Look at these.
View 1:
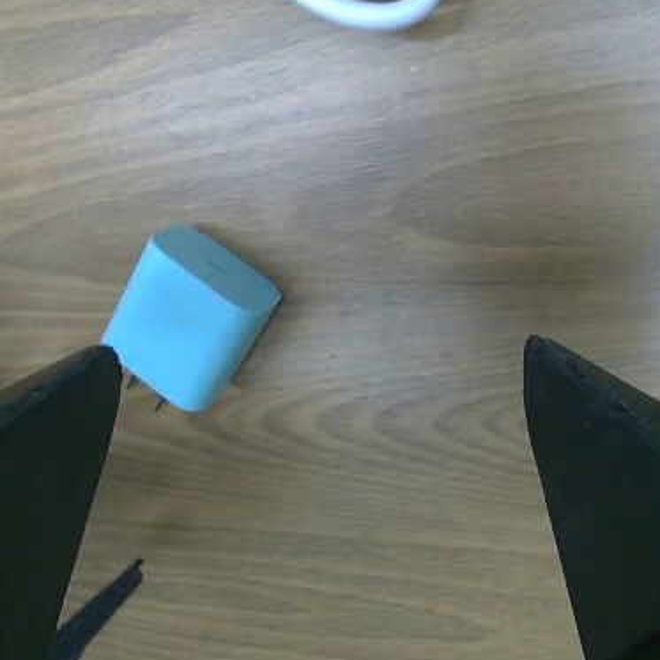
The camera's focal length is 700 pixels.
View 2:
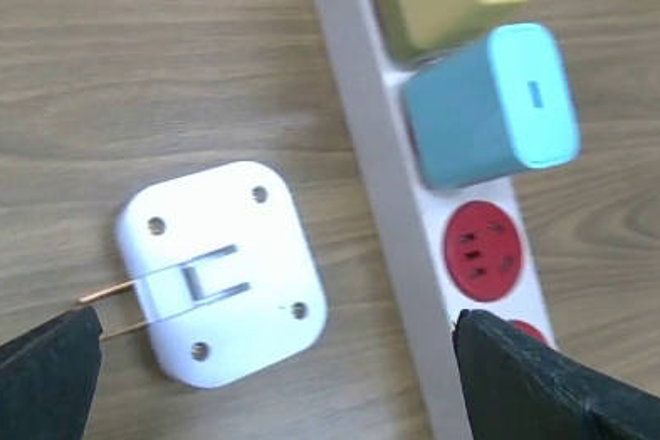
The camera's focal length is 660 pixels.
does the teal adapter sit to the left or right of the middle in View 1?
left
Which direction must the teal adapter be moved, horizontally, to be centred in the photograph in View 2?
left
